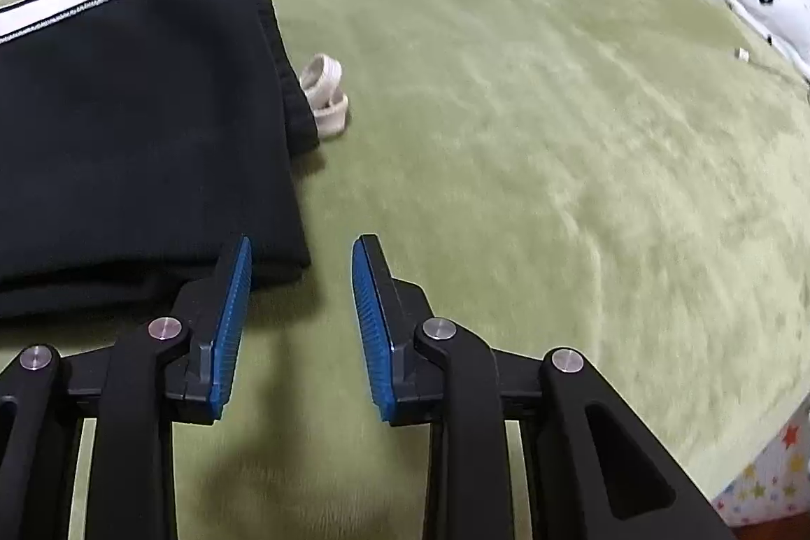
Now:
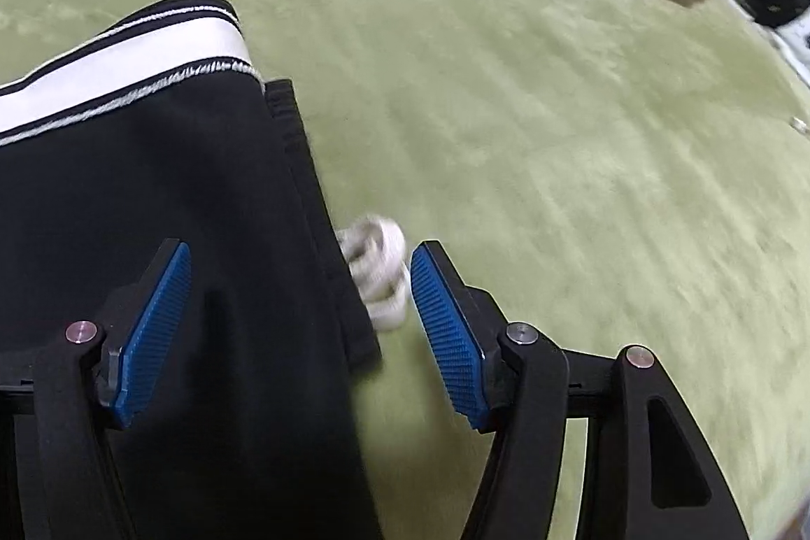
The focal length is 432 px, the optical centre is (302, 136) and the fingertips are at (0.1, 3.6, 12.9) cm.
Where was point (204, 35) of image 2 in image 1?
out of view
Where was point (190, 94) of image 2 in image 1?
out of view
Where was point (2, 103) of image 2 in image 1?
[41, 4]
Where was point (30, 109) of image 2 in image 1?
[67, 2]
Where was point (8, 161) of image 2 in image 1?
[43, 42]
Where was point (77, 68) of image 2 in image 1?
out of view
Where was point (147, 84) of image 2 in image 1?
out of view
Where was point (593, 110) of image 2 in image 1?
[521, 22]
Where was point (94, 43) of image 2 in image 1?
out of view
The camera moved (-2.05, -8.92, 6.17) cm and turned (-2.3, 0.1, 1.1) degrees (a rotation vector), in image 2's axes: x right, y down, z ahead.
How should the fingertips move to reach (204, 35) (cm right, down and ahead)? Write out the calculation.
Match in image 1: out of view, so can't triangulate
Depth by eye ≈ 19.0 cm
Right of the camera ≈ -4.5 cm
Down from the camera ≈ -4.6 cm
From the fingertips = (right, down, depth) - fingertips = (-4.5, -4.6, 19.0) - (0.1, 3.6, 12.9) = (-4.6, -8.2, 6.1) cm
Is that point where the fingertips would close? no
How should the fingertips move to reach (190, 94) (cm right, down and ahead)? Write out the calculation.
Match in image 1: out of view, so can't triangulate
Depth by eye ≈ 17.7 cm
Right of the camera = (x - centre x) × depth / focal length = (190 - 302) × 17.7 / 432 = -4.6 cm
Down from the camera = (y - centre y) × depth / focal length = (94 - 136) × 17.7 / 432 = -1.7 cm
From the fingertips = (right, down, depth) - fingertips = (-4.6, -1.7, 17.7) - (0.1, 3.6, 12.9) = (-4.7, -5.3, 4.8) cm
Is that point where the fingertips would close? no
